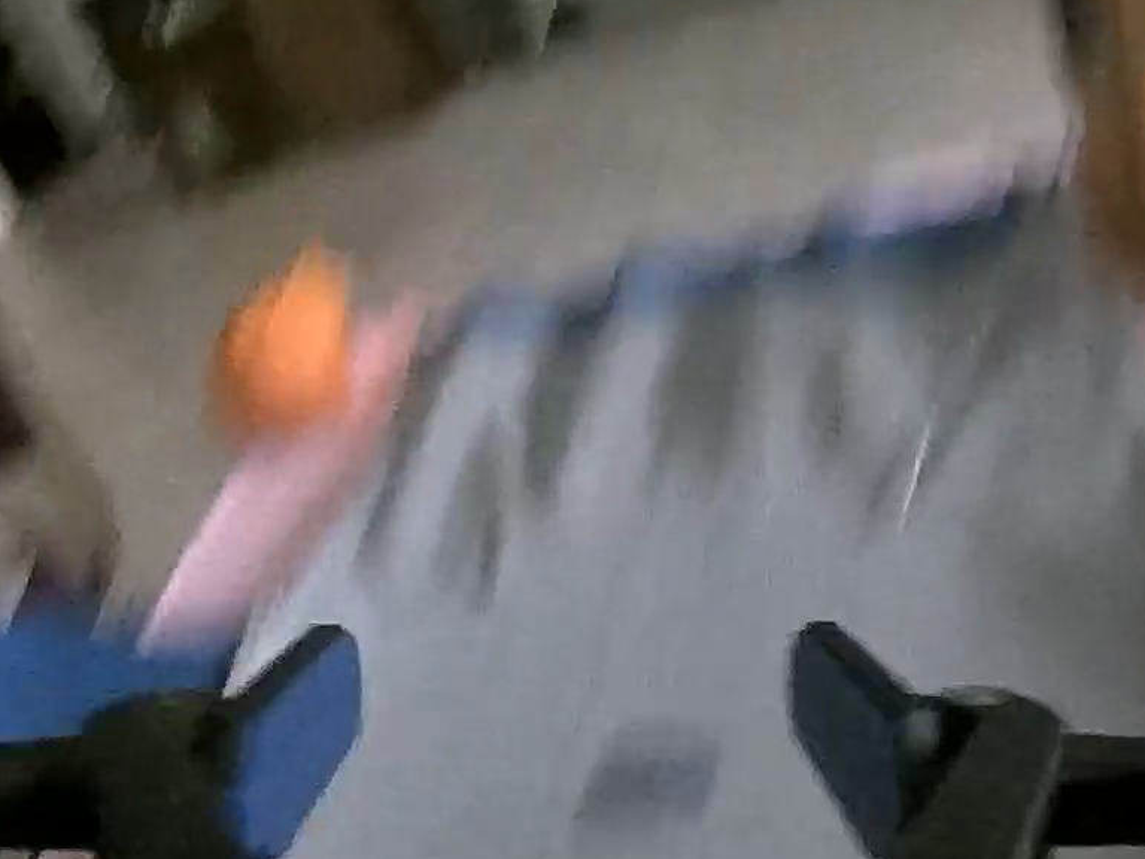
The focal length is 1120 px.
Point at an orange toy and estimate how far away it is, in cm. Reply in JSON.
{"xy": [281, 370], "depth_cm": 68.3}
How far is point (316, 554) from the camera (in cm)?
58.9
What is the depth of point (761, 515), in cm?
49.0
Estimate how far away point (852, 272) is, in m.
0.600
